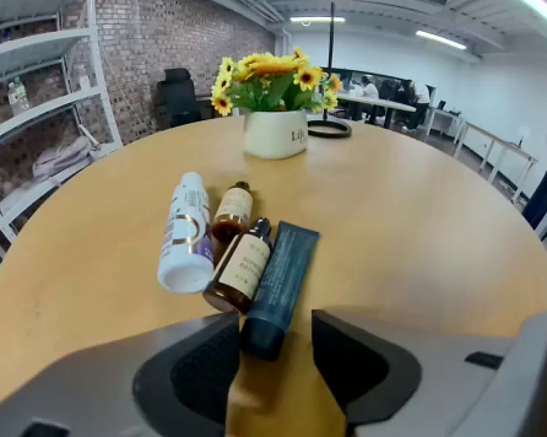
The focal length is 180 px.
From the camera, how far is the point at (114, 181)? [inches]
10.7 in.
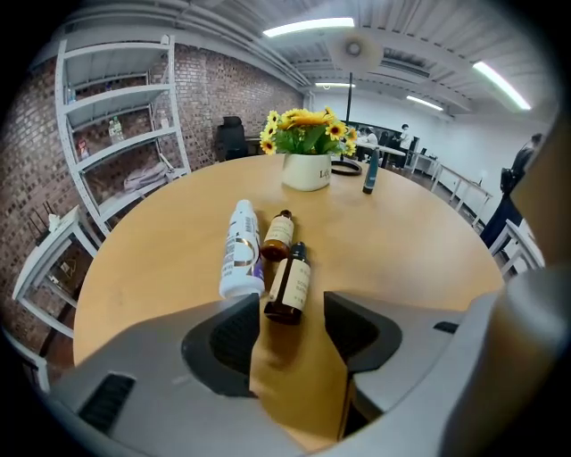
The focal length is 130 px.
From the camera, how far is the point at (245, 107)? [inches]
85.8 in.
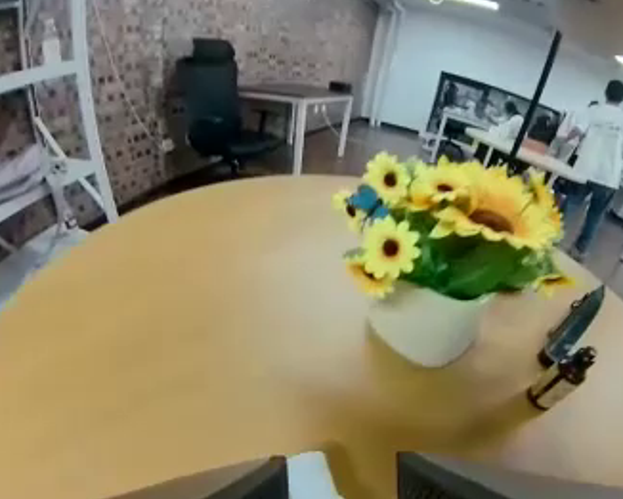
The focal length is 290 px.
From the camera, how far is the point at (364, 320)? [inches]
11.3 in.
